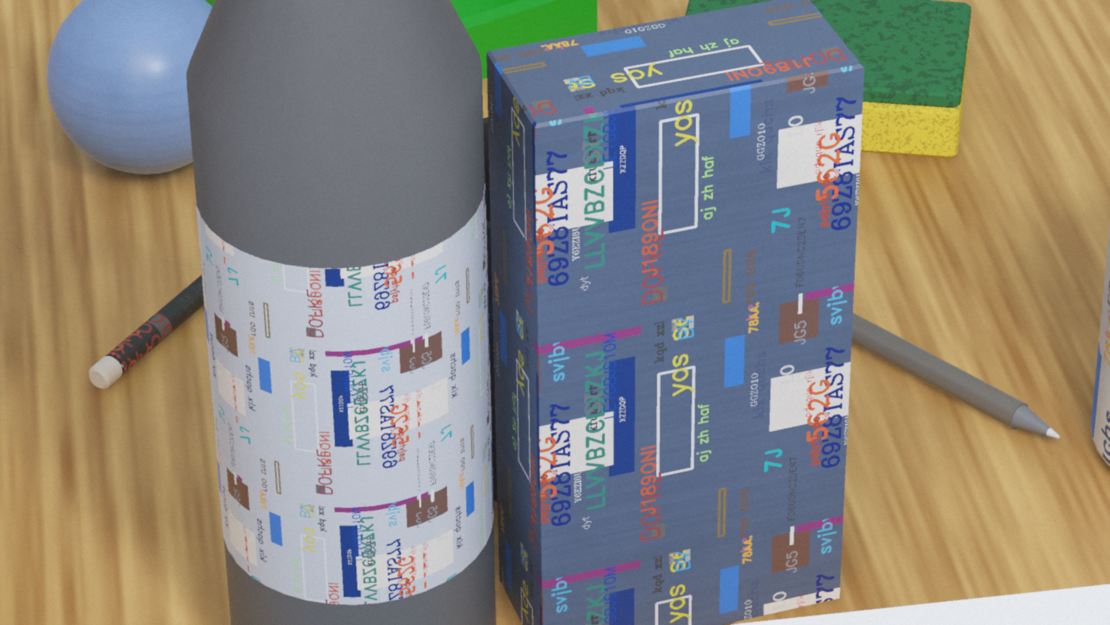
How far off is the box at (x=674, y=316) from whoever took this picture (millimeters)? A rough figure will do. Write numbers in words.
Nine hundred thirty millimetres
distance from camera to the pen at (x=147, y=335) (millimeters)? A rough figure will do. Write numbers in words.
One thousand one hundred eight millimetres
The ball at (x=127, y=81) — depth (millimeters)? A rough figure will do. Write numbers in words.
One thousand one hundred fifty-seven millimetres
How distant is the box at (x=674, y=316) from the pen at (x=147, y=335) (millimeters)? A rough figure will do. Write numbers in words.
Two hundred forty-one millimetres
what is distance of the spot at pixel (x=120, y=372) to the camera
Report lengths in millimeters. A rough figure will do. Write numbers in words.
One thousand ninety-seven millimetres
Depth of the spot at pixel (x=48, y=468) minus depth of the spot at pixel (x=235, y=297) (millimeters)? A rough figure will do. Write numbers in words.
One hundred sixty-two millimetres
